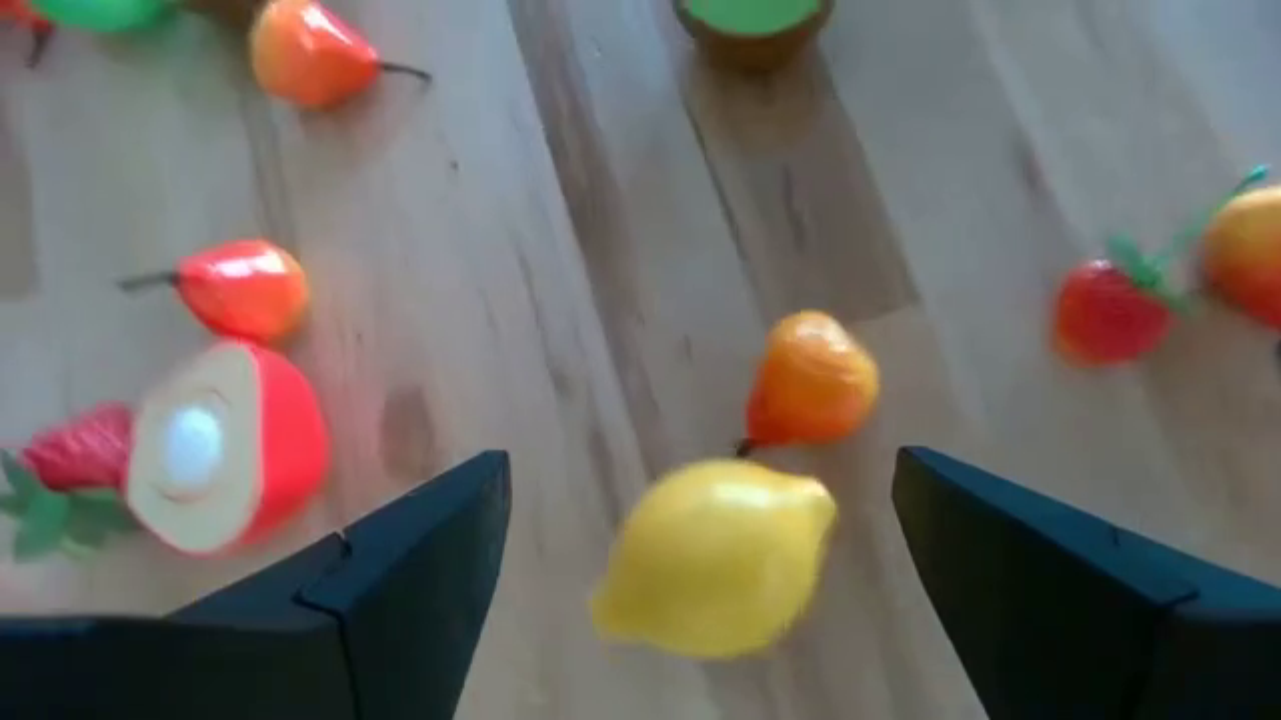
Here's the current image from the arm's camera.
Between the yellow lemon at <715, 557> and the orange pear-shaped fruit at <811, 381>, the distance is 48 mm.
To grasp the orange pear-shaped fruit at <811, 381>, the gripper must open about 29 mm.
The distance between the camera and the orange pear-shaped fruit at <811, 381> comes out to 155 mm.
